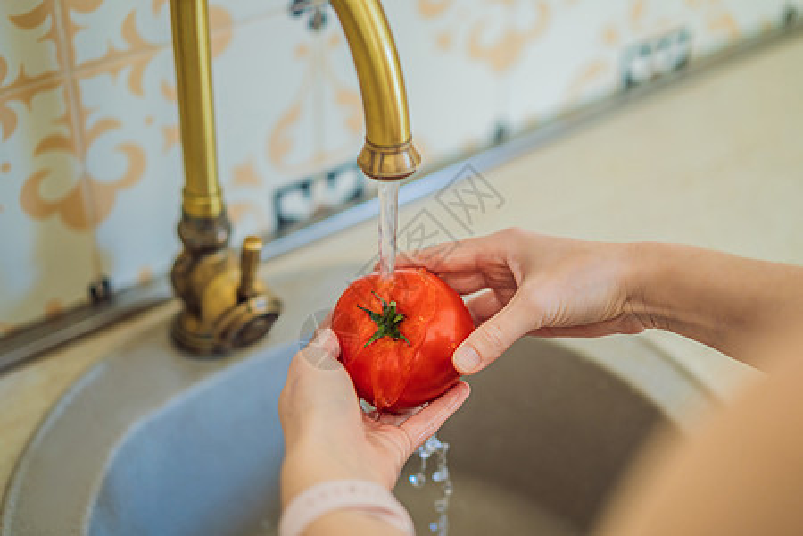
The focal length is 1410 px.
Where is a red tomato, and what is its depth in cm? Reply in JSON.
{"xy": [400, 336], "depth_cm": 80.2}
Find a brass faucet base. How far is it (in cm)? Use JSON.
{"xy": [220, 290], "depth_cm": 92.9}
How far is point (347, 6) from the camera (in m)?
0.73
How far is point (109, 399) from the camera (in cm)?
92.5
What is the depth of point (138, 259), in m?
1.00
